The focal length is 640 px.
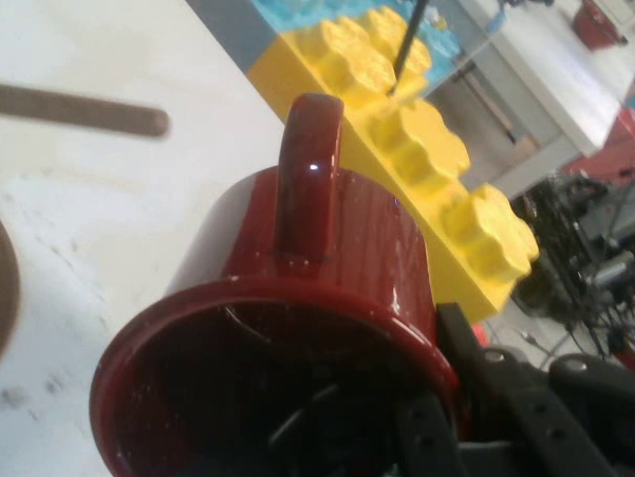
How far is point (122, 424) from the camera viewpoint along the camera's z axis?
0.151 meters

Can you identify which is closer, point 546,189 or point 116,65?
point 116,65

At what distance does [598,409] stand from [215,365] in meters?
0.102

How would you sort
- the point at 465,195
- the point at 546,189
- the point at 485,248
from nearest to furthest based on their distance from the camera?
the point at 485,248, the point at 465,195, the point at 546,189

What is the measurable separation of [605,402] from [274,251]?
0.073m

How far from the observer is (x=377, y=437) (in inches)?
4.69

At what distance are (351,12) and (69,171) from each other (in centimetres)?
84.4

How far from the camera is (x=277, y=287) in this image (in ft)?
0.407

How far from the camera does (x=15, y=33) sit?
15.89 inches

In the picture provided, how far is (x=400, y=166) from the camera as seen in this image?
91.6 cm

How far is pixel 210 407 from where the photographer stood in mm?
179

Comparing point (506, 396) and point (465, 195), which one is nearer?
point (506, 396)

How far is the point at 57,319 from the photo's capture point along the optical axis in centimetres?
31.4

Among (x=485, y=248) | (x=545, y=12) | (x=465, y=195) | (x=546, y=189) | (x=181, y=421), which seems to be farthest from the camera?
(x=546, y=189)

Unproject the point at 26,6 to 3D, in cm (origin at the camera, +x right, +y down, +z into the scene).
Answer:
(-19.1, -15.3, 42.4)

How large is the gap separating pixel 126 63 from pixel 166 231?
147 millimetres

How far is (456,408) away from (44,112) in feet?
0.442

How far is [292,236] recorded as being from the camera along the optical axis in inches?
5.26

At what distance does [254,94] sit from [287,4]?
1.501ft

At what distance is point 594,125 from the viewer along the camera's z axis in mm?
1483

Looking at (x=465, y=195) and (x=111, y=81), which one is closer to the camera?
(x=111, y=81)

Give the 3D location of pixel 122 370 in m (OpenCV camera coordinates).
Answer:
(-0.042, 0.028, 0.138)

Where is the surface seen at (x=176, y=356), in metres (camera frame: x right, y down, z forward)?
(-0.039, 0.033, 0.176)
